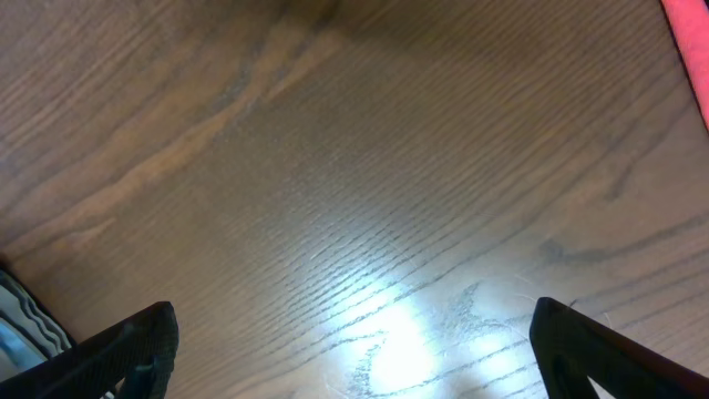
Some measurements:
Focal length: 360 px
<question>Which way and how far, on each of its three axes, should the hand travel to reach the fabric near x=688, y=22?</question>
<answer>right by 19.2 cm; up by 7.7 cm; forward by 15.8 cm</answer>
